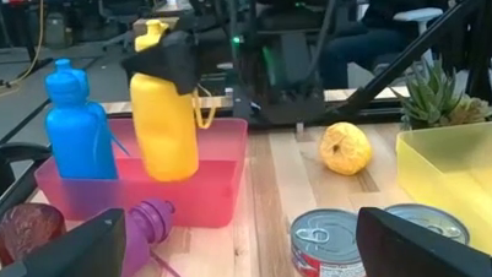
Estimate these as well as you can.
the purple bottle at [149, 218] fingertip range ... 12.5in.
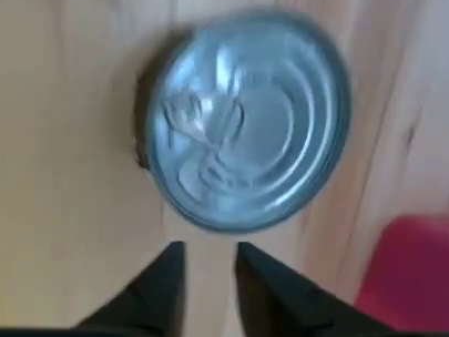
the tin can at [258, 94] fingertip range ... 2.5in.
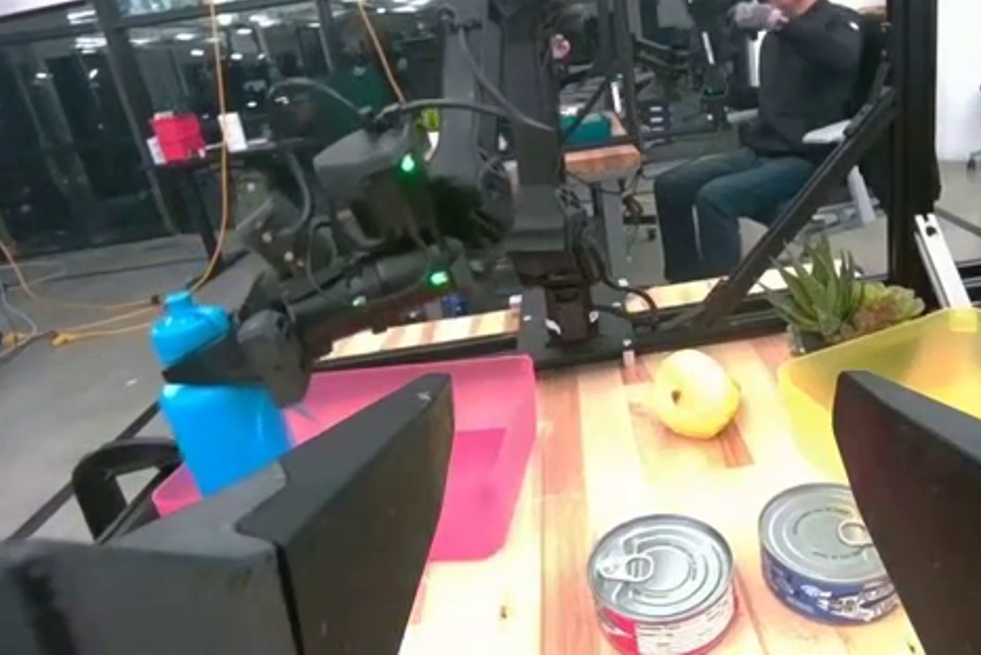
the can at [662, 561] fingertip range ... 12.8in.
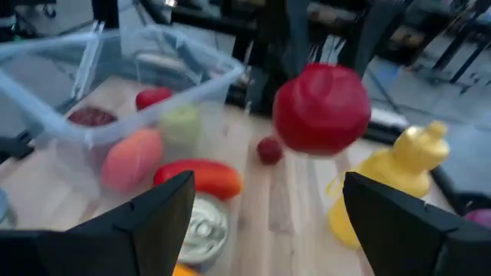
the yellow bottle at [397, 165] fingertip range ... 9.4in.
